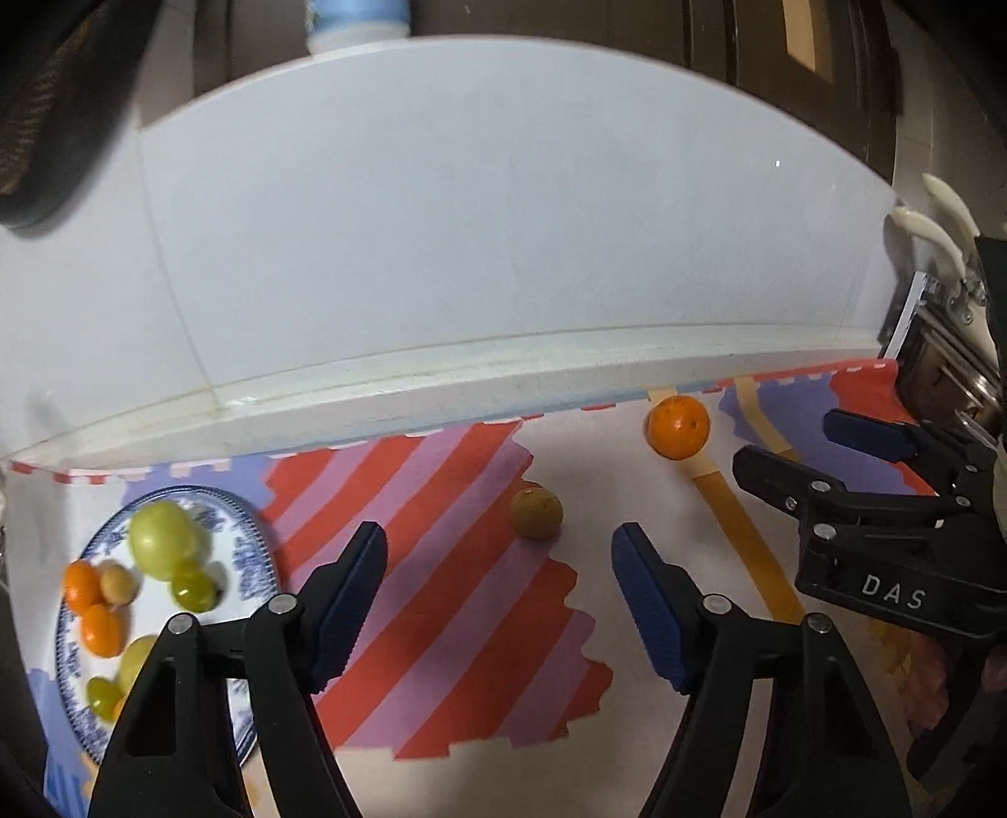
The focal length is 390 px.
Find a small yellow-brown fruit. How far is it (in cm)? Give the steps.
Position in the image: (535, 513)
Edge pixels: (509, 508), (563, 516)
Size in pixels = sqrt((563 - 509)**2 + (516 - 508)**2) = 55 px
Real size ~ 2.8 cm
Distance = focal length * real size / size in pixels = 390 * 2.8 / 55 = 19.9 cm
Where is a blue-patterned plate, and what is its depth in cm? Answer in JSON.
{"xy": [251, 566], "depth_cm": 17.2}
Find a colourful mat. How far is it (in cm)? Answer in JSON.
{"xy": [478, 629], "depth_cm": 16.5}
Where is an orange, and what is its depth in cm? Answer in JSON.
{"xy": [677, 426], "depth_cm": 22.4}
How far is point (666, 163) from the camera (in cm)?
17.6
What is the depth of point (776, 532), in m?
0.193
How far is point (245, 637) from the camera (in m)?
0.059
